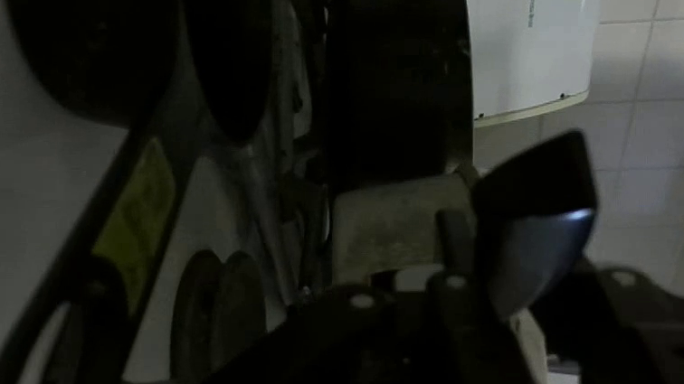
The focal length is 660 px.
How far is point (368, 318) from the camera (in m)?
0.113
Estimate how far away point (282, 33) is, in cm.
30.8
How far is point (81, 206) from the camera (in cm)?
16.0
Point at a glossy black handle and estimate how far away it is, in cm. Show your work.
Position in the image: (531, 253)
Endpoints: (507, 161), (564, 275)
Apparent span = √((564 − 507)² + (275 − 161)²) = 127 px
True span ≈ 2.2 cm
Depth = focal length × true span / apparent span = 660 × 2.2 / 127 = 11.4 cm
